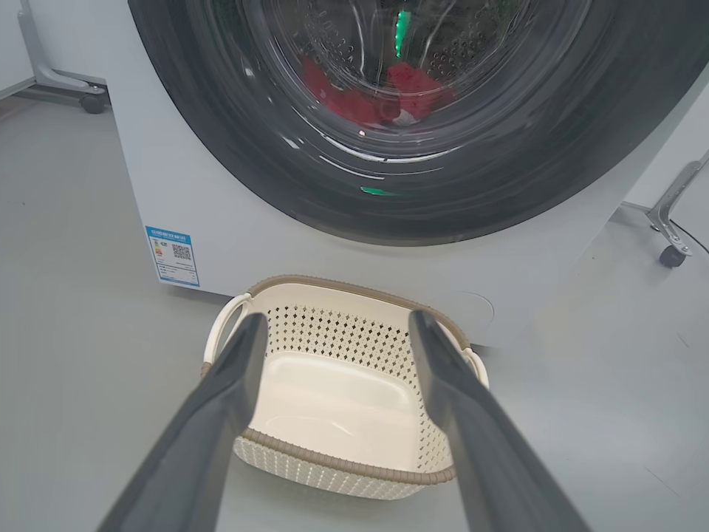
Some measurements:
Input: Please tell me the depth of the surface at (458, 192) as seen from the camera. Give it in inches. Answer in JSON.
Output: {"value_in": 15.3}
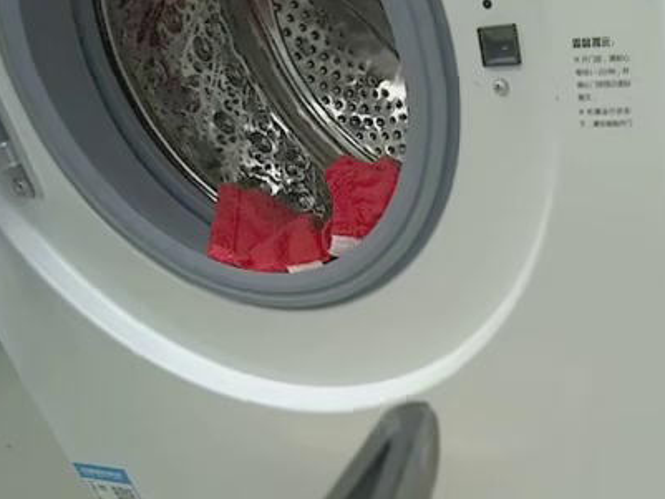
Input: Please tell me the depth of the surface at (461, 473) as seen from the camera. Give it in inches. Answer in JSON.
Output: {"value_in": 22.3}
